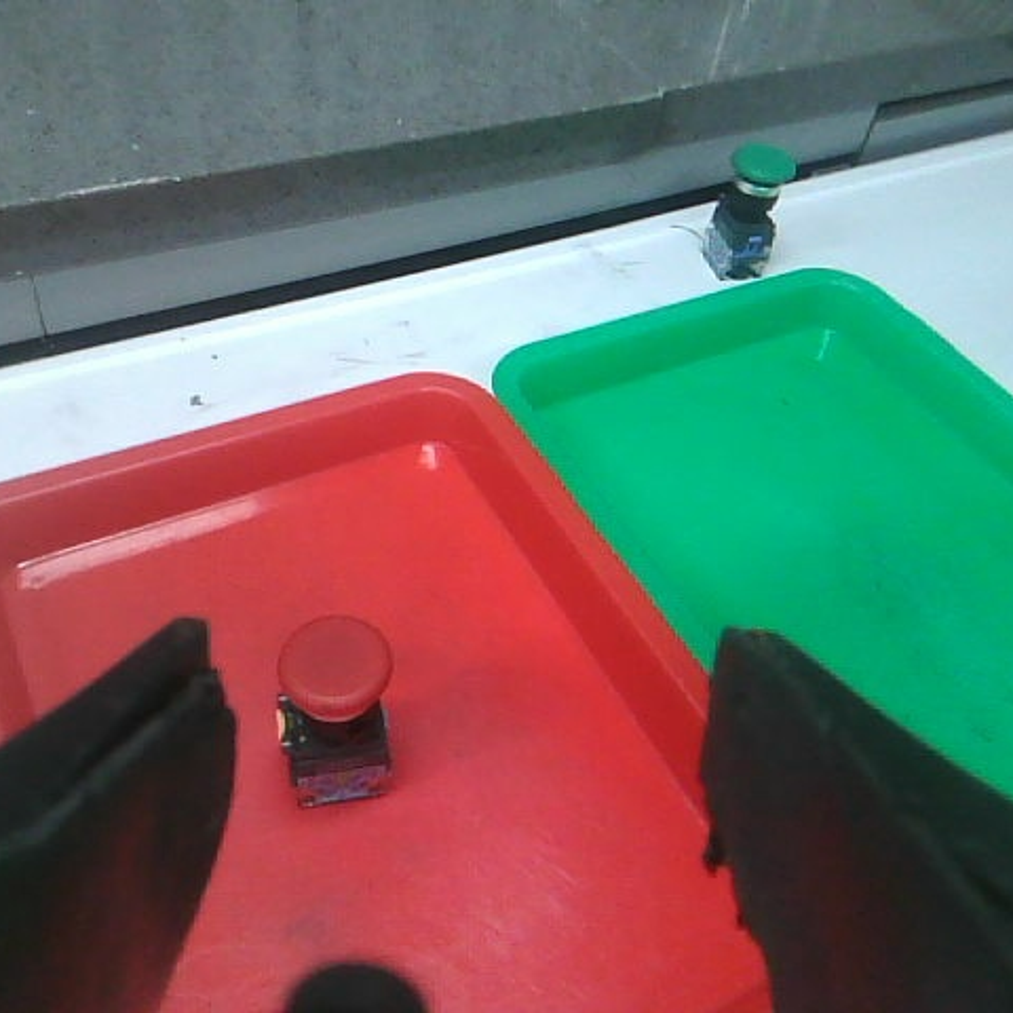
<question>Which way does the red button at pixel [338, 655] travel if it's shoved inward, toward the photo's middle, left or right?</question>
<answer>right</answer>
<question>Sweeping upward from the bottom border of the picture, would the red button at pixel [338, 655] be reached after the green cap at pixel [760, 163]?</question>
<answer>no</answer>
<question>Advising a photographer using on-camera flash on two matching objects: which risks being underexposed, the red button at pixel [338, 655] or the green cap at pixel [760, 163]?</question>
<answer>the green cap</answer>
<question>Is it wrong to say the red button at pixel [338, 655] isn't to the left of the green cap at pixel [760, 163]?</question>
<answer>yes</answer>
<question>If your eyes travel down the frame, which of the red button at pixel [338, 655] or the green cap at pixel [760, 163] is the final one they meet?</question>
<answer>the red button</answer>
